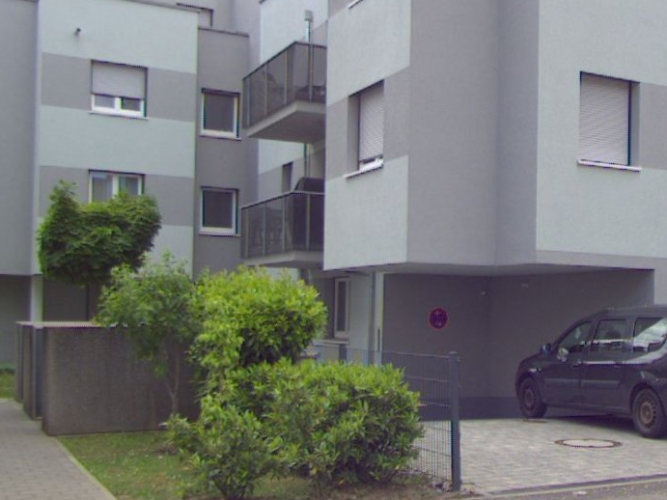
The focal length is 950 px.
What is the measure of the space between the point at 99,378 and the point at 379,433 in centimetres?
535

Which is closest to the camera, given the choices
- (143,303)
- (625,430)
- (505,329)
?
(143,303)

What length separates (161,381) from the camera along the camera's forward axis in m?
12.4

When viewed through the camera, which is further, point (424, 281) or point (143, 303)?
point (424, 281)

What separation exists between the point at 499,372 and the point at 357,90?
605 centimetres

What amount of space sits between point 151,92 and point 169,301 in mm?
17170

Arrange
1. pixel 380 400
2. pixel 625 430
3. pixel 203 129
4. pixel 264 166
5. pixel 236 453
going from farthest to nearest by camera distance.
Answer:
pixel 203 129, pixel 264 166, pixel 625 430, pixel 380 400, pixel 236 453

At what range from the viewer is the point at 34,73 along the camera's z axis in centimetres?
2563

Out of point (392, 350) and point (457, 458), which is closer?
point (457, 458)

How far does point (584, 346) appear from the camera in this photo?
12710 mm

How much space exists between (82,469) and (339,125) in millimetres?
8464

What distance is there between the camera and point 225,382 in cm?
932

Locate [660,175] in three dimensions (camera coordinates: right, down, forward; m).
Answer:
(5.17, -1.16, 14.54)

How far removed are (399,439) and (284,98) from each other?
12218 mm

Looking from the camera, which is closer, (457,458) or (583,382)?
(457,458)

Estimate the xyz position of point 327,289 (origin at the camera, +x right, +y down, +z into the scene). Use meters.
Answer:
(-0.08, 0.83, 21.13)

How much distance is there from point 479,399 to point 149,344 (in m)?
9.54

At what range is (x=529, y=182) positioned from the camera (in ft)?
44.5

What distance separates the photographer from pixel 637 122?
47.2ft

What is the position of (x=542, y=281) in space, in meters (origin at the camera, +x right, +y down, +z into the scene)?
(3.82, 0.54, 17.02)

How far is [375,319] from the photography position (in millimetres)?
18239

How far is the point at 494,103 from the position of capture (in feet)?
47.8

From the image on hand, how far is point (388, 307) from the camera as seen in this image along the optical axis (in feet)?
60.0
